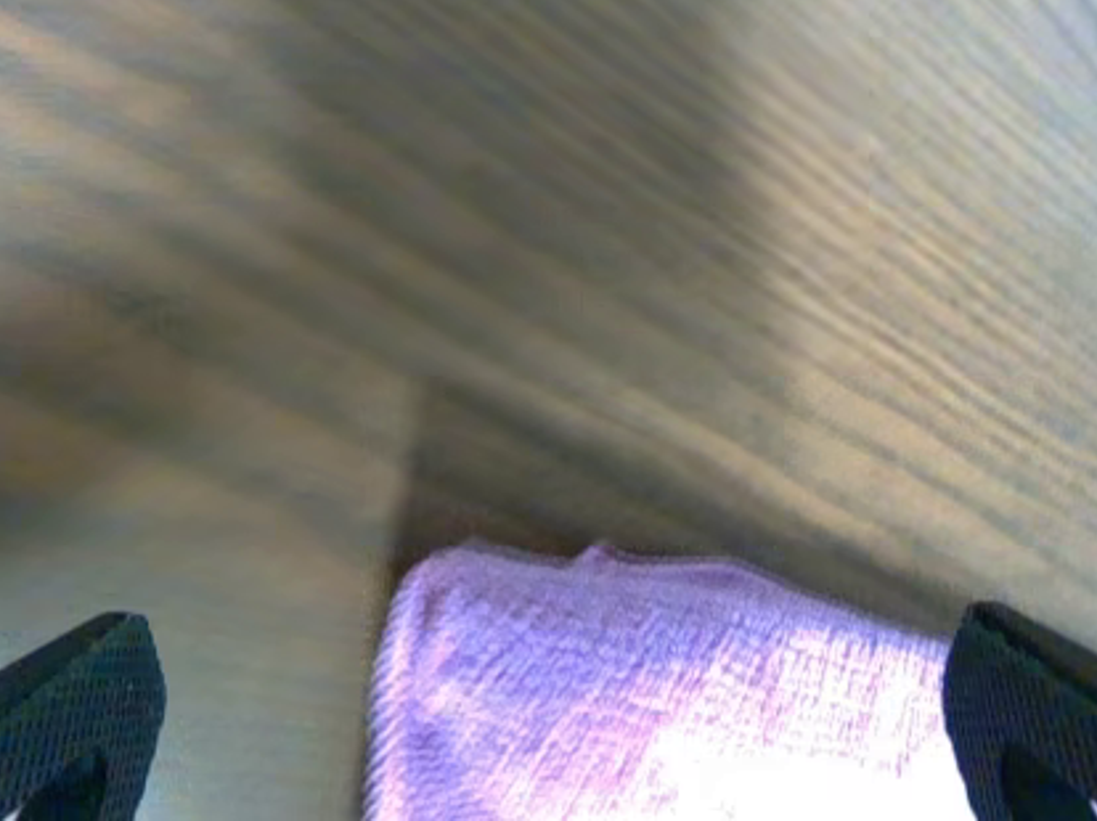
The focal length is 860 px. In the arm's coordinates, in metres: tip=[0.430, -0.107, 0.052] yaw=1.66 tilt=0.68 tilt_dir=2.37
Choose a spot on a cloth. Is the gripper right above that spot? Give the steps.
Cloth: at (610, 684)
Spot straight below the gripper: (349, 536)
Gap right in the image ~ 0.044 m
Gap up in the image ~ -0.030 m
Image right, in the arm's axes = (cos(yaw), sin(yaw)) = (cos(1.66), sin(1.66)) = (-0.089, 0.996)
Image up, in the arm's axes = (-sin(yaw), cos(yaw)) = (-0.996, -0.089)
Move = gap right * image right + gap up * image up = 0.044 * (-0.089, 0.996) + (-0.030) * (-0.996, -0.089) = (0.026, 0.046) m
New position = tip + move = (0.430, -0.107) + (0.026, 0.046) = (0.456, -0.061) m
Distance to move = sqrt(0.026**2 + 0.046**2) = 0.053 m
Lined up (within 0.02 m)? 0.053 >= 0.02, so no
